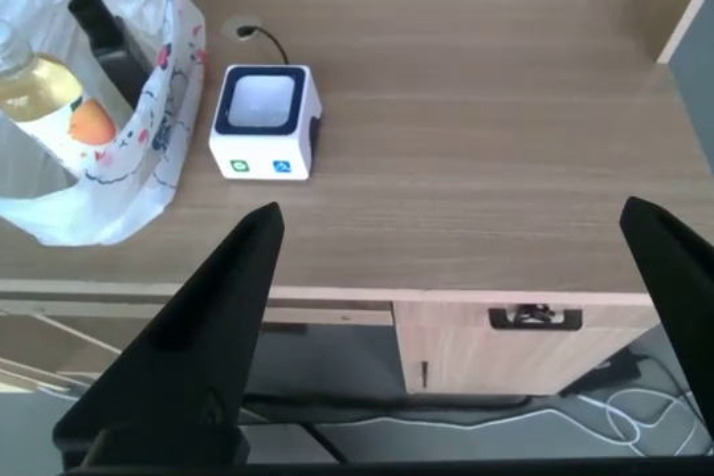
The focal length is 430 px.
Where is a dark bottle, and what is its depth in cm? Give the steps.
Pixel: (115, 48)
Edges: (97, 57), (130, 36)
Span in pixels = √((130 - 97)² + (57 - 36)²) = 39 px
True span ≈ 4.1 cm
Depth = focal length × true span / span in pixels = 430 × 4.1 / 39 = 45.2 cm
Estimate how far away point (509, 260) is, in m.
0.424
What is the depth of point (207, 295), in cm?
8.8
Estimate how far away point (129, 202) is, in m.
0.412
